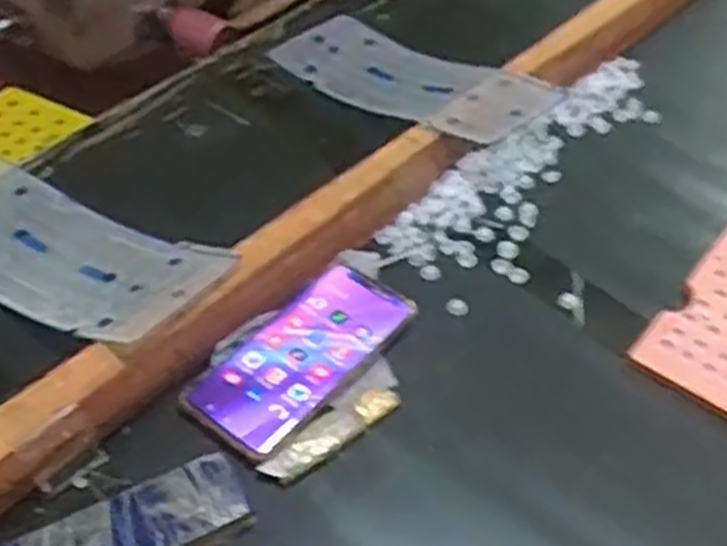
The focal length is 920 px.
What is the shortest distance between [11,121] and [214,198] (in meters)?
0.19

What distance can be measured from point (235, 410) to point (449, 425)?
0.14m

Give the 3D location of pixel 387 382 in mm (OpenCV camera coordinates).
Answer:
(17, 75, 624)

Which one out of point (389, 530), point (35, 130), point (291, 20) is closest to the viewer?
point (389, 530)

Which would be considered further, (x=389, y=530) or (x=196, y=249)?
(x=196, y=249)

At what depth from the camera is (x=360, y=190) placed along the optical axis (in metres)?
0.72

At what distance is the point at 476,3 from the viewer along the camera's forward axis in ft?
3.08

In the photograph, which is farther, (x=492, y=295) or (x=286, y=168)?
(x=286, y=168)

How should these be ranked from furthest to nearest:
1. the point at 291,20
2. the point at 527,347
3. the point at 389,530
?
the point at 291,20, the point at 527,347, the point at 389,530

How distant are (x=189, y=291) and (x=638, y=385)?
0.32 meters

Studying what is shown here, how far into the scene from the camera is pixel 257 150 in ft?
2.82

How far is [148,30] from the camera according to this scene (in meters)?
0.98

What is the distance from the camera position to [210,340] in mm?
625

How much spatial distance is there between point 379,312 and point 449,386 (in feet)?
0.23

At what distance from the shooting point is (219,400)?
60.8 centimetres

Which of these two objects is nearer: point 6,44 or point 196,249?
point 196,249

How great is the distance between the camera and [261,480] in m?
0.57

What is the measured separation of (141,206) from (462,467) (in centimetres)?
40.1

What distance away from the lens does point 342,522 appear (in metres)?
0.56

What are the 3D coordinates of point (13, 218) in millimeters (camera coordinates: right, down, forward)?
(-268, -41, 719)

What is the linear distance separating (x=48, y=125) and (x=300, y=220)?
0.29m

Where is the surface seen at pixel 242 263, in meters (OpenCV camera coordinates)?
(-0.083, -0.006, 0.640)

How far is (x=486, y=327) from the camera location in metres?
0.66
